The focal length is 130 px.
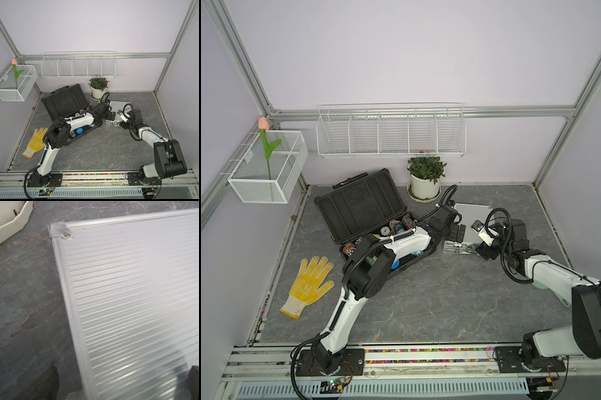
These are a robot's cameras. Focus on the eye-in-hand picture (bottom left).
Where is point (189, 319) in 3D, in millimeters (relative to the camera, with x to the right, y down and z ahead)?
(74, 14, 97)

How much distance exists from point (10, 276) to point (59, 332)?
90 millimetres

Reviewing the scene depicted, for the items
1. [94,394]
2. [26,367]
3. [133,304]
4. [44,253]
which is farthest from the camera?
[44,253]

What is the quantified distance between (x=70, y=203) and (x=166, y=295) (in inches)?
8.47

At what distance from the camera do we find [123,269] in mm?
111

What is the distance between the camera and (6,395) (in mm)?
141

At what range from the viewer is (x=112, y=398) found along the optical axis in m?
0.079

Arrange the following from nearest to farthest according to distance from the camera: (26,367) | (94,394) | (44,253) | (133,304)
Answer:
(94,394) < (133,304) < (26,367) < (44,253)

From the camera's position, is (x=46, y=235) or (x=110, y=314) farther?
(x=46, y=235)

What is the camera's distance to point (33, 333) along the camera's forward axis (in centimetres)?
16.0

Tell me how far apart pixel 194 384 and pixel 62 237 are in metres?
0.146

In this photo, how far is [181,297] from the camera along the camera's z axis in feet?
0.341

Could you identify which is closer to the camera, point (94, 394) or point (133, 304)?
point (94, 394)

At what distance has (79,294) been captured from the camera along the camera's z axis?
0.336 feet

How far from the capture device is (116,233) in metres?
0.124

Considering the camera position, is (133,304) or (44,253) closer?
(133,304)

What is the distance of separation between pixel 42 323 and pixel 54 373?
0.250ft

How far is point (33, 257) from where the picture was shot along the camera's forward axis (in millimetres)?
191

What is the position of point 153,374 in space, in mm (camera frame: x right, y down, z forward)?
(35, 45, 82)

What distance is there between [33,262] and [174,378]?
196 millimetres

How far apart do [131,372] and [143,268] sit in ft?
0.254

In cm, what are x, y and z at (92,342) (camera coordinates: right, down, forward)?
(-0.4, 2.7, 9.0)

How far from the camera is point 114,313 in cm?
9.8
